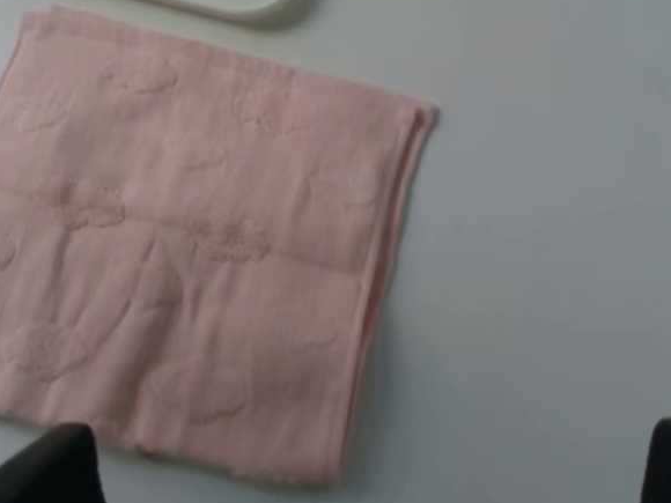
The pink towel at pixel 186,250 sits 39 centimeters from the camera.
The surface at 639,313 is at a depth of 39 centimeters.
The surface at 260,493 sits 36 centimeters from the camera.
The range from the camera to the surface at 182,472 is 36 centimeters.
